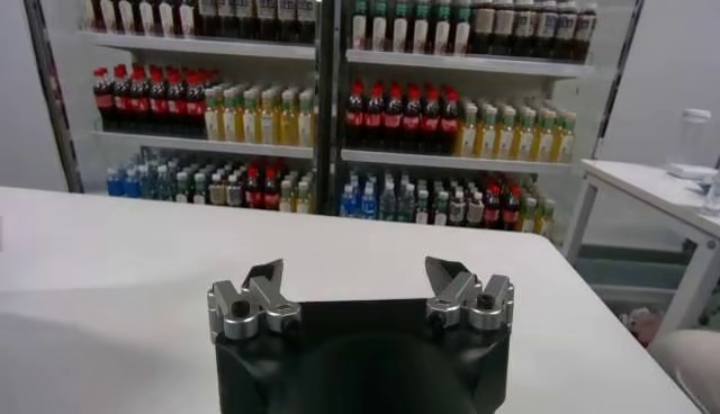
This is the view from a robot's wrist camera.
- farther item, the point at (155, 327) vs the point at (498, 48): The point at (498, 48)
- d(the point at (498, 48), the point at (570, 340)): 1.196 metres
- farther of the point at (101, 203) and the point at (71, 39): The point at (71, 39)
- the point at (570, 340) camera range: 0.417 metres
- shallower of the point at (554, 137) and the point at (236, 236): The point at (236, 236)
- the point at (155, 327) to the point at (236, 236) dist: 0.214 metres
